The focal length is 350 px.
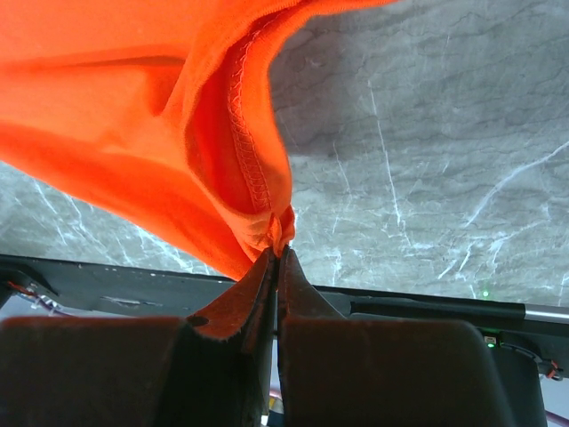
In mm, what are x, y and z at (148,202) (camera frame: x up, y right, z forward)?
(6, -87, 211)

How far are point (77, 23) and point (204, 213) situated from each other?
10.8 centimetres

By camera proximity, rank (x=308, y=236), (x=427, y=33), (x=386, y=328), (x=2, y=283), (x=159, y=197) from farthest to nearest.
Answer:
(x=2, y=283)
(x=308, y=236)
(x=159, y=197)
(x=427, y=33)
(x=386, y=328)

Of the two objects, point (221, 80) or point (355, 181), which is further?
point (355, 181)

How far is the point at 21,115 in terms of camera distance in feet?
0.62

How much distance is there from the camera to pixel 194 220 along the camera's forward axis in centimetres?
21.0

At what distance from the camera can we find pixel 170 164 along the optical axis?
0.19 meters

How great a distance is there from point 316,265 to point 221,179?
4.89 inches

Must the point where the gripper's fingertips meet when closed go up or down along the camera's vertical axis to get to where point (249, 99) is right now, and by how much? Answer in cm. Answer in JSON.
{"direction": "up", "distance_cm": 6.1}

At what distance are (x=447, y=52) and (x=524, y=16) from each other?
0.02 metres

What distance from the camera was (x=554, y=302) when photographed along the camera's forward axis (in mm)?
215

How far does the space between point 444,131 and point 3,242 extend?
0.48 metres

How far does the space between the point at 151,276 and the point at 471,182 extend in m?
0.31

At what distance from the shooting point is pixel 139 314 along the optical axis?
1.473ft

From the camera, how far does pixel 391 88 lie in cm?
13.8

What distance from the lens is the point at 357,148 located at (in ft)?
0.54

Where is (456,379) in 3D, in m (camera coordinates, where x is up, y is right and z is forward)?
(-0.015, 0.014, 0.030)

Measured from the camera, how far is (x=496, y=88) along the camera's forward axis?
127mm

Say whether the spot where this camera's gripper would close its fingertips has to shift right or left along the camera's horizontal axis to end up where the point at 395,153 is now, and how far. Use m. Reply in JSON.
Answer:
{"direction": "right", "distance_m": 0.053}

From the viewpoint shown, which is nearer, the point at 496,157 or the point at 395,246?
the point at 496,157

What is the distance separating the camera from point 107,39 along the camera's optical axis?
14.5 cm

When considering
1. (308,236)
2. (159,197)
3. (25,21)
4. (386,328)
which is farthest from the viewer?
(308,236)

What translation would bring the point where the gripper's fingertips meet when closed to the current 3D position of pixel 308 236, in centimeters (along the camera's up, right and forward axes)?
(0.3, 1.7, 7.9)

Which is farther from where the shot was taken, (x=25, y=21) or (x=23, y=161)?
(x=23, y=161)

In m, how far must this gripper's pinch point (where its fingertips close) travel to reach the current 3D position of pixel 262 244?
0.009

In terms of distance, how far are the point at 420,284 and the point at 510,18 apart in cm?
17.1

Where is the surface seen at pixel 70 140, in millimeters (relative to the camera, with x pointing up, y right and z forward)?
(41, -126, 198)
